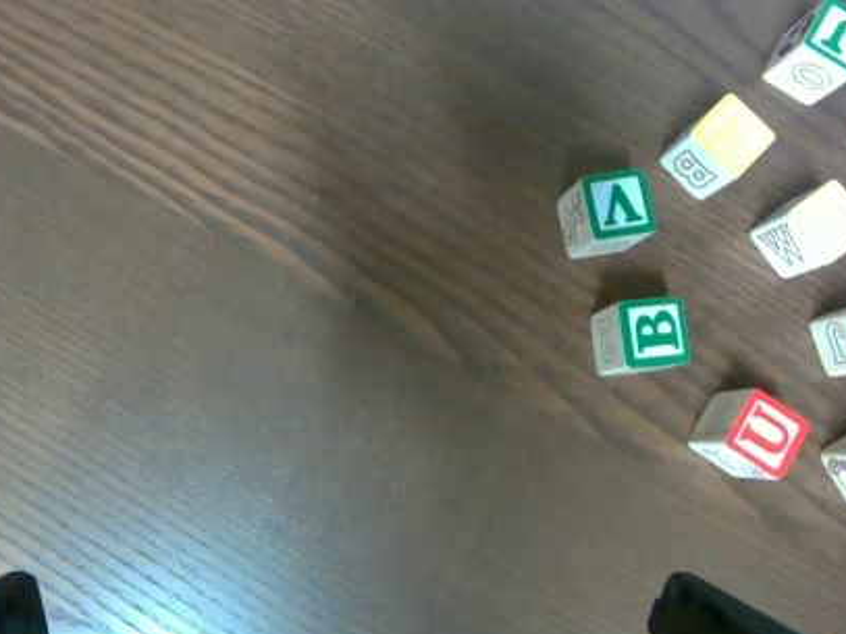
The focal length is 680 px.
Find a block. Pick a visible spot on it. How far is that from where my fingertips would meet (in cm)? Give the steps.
Where the fingertips would meet: pixel (336, 614), depth ≈ 9.5 cm
Block: pixel (728, 138), depth ≈ 30.7 cm
Forward = object depth − fingertip depth = 30.7 − 9.5 = 21.2 cm
Right of the fingertips ≈ 17.8 cm
Down from the fingertips ≈ -14.2 cm
Distance = √(forward² + right² + down²) = √(21.2² + 17.8² + (-14.2)²) = 31.1 cm
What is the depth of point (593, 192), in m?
0.301
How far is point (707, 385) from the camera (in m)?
0.325
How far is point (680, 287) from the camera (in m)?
0.330
